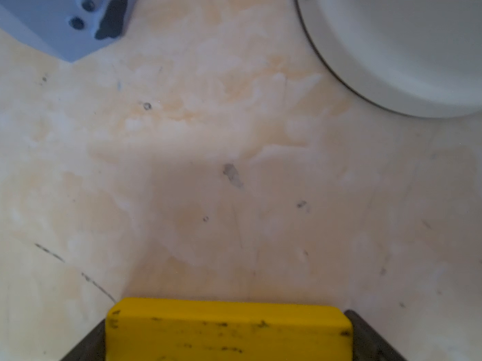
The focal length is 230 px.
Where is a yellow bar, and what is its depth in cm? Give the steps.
Pixel: (239, 351)
Edges: (106, 345), (351, 356)
Size in pixels = sqrt((351 - 106)**2 + (356 - 345)**2) = 245 px
Actual size ~ 8.5 cm
Depth = focal length * actual size / size in pixels = 230 * 8.5 / 245 = 8.0 cm
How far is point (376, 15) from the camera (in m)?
0.07
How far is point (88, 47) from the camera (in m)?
0.09
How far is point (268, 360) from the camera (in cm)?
7.8
